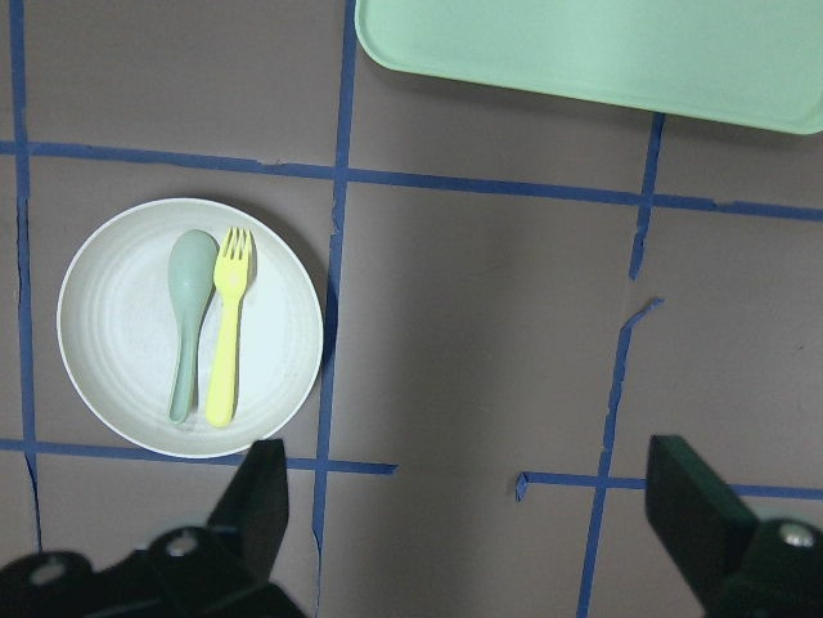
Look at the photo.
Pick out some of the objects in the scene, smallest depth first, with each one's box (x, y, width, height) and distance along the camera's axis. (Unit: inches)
- yellow fork: [206, 227, 46, 200]; 17.8 in
- light green tray: [356, 0, 467, 134]; 17.9 in
- green spoon: [168, 229, 49, 195]; 18.1 in
- white plate: [57, 198, 266, 260]; 18.6 in

